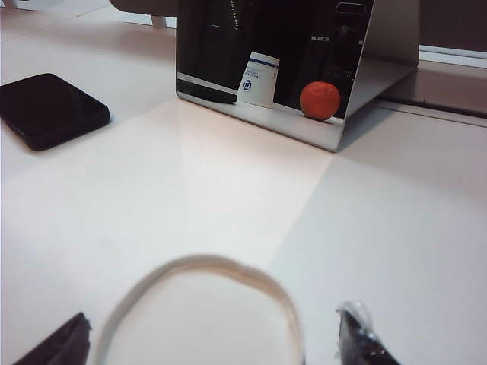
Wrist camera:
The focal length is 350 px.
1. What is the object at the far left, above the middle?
It is a black phone lying on the table.
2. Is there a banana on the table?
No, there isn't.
3. From the wrist camera view, how far is the black phone located at 47,109 from the fingertips? Roughly is fine.
338 mm
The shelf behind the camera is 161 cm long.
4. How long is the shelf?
The shelf is 161 cm long.
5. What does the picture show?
A white table holds a black phone, a round white object with a tan rim, and a dark appliance-like object with a small white bottle and a reddish-orange ball beside it.
